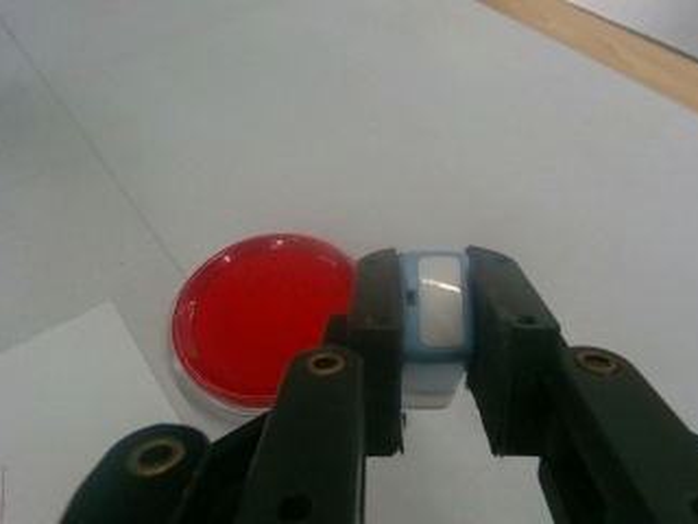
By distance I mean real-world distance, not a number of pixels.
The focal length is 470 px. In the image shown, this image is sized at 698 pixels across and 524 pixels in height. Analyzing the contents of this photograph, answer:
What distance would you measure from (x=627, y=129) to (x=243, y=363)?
25.0 cm

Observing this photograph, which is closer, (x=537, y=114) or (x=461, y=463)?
(x=461, y=463)

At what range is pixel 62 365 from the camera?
19.2 cm

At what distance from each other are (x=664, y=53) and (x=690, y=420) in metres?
0.315

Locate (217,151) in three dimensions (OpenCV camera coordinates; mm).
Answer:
(-72, -60, 266)

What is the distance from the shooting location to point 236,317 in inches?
7.38

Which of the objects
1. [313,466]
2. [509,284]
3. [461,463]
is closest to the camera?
[313,466]

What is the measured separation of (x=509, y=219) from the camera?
0.228 metres

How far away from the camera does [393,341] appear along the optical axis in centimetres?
7.6

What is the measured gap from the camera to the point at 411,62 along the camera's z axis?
0.314 metres

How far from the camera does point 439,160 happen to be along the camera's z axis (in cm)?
25.6

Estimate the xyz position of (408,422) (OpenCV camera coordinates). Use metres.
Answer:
(0.022, 0.059, 0.172)

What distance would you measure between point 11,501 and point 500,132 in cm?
27.2

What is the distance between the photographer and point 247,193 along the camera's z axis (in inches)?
9.66

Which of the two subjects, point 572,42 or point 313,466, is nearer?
point 313,466

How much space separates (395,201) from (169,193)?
0.115 metres

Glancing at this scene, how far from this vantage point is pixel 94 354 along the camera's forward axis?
195mm

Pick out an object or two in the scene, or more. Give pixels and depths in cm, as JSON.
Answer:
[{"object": "small light-blue stamp", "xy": [437, 317], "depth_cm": 9.0}, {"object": "white table", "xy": [583, 164], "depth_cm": 25.0}]
